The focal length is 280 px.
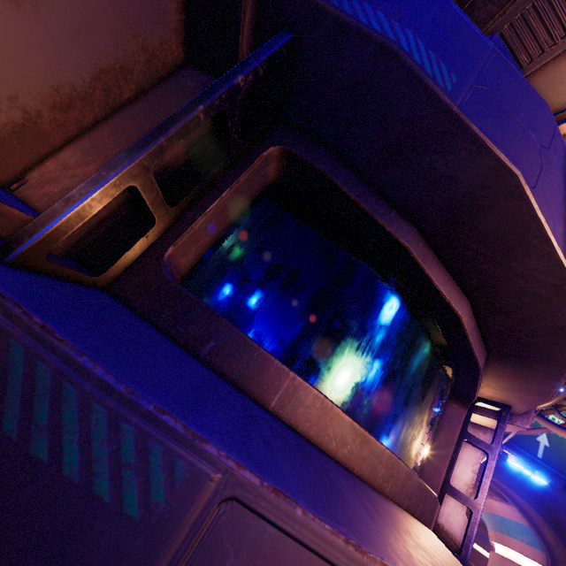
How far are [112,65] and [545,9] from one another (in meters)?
2.70

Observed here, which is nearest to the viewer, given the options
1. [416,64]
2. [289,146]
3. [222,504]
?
[222,504]

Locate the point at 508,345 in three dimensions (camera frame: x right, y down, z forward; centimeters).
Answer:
(178, 49, 223)

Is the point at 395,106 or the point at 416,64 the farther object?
the point at 395,106

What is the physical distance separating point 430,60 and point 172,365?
5.73 ft

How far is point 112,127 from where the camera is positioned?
1.44 m

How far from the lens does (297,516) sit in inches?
28.4

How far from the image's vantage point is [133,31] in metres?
1.36

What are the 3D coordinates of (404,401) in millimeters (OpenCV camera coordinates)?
(841, 823, 1958)

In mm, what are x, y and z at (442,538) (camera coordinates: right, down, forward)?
(1572, 2513, 2787)

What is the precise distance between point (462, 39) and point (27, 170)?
88.0 inches

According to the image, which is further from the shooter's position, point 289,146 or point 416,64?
point 289,146

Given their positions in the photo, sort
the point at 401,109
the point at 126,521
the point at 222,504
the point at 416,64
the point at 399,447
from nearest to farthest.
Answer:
the point at 126,521 < the point at 222,504 < the point at 416,64 < the point at 401,109 < the point at 399,447

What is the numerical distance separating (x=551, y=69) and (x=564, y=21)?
29cm

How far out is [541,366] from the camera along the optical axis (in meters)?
2.29

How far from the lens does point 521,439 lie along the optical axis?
19438mm

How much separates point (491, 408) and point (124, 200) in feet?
13.0

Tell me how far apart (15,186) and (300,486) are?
1677 millimetres

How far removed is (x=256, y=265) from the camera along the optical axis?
168 cm

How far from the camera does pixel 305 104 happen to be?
5.31 ft

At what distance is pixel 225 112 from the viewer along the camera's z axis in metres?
1.30

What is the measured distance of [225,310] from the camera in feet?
5.13
